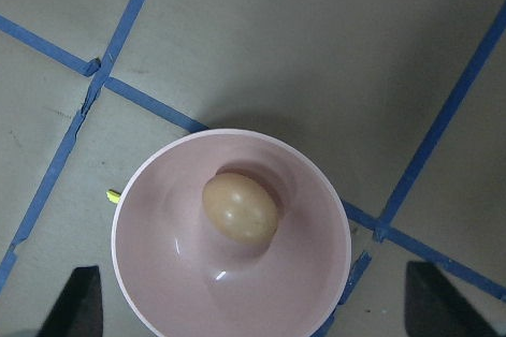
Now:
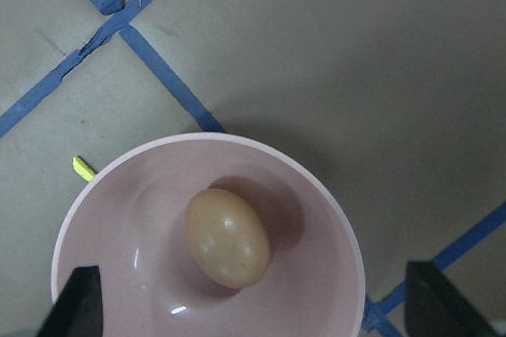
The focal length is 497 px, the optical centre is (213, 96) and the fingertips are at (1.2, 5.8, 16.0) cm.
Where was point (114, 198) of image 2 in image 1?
[143, 209]
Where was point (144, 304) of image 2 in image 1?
[198, 281]
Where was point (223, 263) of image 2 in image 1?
[243, 227]
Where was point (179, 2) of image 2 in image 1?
[140, 46]
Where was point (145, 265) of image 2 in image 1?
[189, 252]
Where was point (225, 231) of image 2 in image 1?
[235, 203]
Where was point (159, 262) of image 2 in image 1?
[199, 246]
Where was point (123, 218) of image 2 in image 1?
[157, 222]
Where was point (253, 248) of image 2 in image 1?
[260, 208]
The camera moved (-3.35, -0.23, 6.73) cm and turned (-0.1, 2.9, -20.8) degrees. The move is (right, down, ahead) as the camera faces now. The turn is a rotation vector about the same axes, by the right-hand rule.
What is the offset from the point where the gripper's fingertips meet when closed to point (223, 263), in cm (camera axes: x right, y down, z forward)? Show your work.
Match in image 1: (243, 227)
Lens distortion: small
With the camera's turn undone = (243, 227) rotated by (0.1, -2.9, 20.8) degrees = (170, 224)
Disparity in x = 170 - 223 = -53 px
Pixels from centre = 170 - 213 = -43 px
Depth = (focal length × move right - pixels from centre × move ahead) / disparity = (497 × (-3.35) - (-43) × 6.73) / (-53) = (-1664.95 - (-289.39)) / (-53) = -1375.56 / (-53) = 26.0 cm
Right of the camera = (x - centre x) × depth / focal length = (223 - 213) × 26.0 / 497 = 0.5 cm
Down from the camera = (y - centre y) × depth / focal length = (263 - 96) × 26.0 / 497 = 8.7 cm
From the fingertips = (right, down, depth) - fingertips = (0.5, 8.7, 26.0) - (1.2, 5.8, 16.0) = (-0.7, 2.9, 10.0) cm
Is that point where the fingertips would close? no
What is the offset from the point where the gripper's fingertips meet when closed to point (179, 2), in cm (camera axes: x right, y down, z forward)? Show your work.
Match in image 1: (140, 46)
Lens distortion: small
With the camera's turn undone = (140, 46) rotated by (0.1, -2.9, 20.8) degrees = (138, 17)
Disparity in x = 138 - 179 = -41 px
Pixels from centre = 138 - 213 = -75 px
Depth = (focal length × move right - pixels from centre × move ahead) / disparity = (497 × (-3.35) - (-75) × 6.73) / (-41) = (-1664.95 - (-504.75)) / (-41) = -1160.2 / (-41) = 28.3 cm
Right of the camera = (x - centre x) × depth / focal length = (179 - 213) × 28.3 / 497 = -1.9 cm
Down from the camera = (y - centre y) × depth / focal length = (2 - 96) × 28.3 / 497 = -5.4 cm
From the fingertips = (right, down, depth) - fingertips = (-1.9, -5.4, 28.3) - (1.2, 5.8, 16.0) = (-3.1, -11.2, 12.3) cm
Is that point where the fingertips would close? no
